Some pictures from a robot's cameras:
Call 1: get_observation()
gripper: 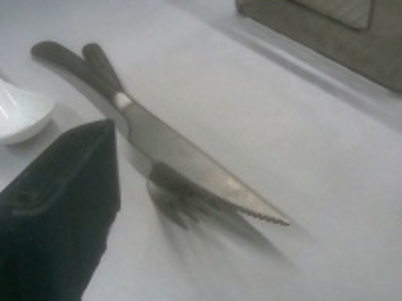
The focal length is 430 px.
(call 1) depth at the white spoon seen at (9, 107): 26.1 cm.
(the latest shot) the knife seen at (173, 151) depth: 23.8 cm.
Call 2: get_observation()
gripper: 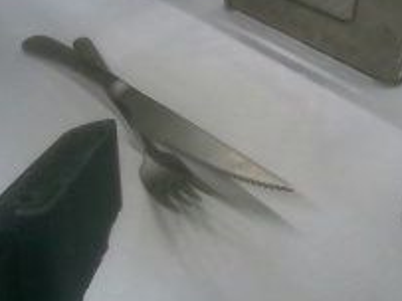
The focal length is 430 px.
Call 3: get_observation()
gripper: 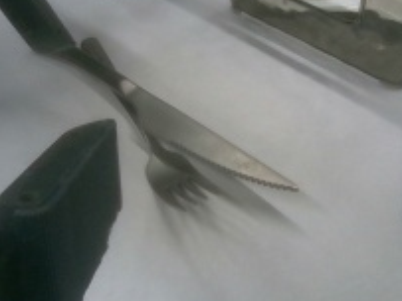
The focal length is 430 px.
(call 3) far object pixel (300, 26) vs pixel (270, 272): Pixel (300, 26).
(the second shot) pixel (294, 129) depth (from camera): 23.9 cm.
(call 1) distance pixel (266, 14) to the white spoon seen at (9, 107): 17.8 cm.
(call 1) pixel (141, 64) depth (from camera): 29.2 cm.
